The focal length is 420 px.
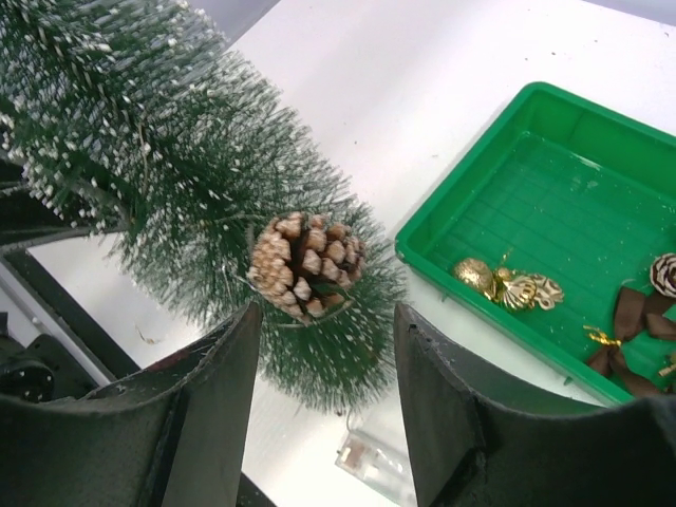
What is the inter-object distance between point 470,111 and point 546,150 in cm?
10.2

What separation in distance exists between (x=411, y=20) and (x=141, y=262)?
0.56m

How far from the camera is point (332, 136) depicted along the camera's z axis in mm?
518

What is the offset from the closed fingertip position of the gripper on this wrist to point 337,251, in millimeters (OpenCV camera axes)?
(4, -22, 14)

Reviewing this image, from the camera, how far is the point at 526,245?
0.42 metres

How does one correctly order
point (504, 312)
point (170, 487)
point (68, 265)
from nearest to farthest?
1. point (170, 487)
2. point (504, 312)
3. point (68, 265)

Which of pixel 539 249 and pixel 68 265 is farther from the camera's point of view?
pixel 68 265

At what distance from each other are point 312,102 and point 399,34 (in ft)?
0.54

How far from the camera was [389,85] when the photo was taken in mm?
540

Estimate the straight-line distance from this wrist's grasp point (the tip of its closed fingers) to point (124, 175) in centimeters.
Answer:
9.0

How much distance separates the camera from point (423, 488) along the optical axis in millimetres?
101

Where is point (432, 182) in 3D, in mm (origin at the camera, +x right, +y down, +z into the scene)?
(107, -85, 468)

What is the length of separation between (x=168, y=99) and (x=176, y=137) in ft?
0.04

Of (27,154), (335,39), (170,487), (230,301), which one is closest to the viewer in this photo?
(170,487)

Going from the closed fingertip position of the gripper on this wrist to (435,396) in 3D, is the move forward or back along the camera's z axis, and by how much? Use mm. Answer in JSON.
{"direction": "back", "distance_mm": 59}

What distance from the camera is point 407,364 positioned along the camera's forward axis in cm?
12.2

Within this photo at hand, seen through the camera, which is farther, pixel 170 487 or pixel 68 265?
pixel 68 265

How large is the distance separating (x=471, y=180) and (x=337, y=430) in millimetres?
278

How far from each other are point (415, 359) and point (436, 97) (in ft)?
1.57

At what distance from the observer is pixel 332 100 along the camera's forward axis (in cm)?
54.3

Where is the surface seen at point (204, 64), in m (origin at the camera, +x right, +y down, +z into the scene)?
(-0.046, -0.066, 0.141)

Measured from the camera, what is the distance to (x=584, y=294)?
0.39m

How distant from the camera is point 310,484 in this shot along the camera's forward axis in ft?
1.17

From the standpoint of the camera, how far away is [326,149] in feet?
1.68

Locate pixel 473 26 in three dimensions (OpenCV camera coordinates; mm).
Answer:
(186, -315, 560)

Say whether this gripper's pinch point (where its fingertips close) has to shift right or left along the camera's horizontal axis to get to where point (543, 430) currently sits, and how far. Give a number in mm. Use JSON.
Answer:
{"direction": "right", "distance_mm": 26}

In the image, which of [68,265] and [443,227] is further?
[68,265]
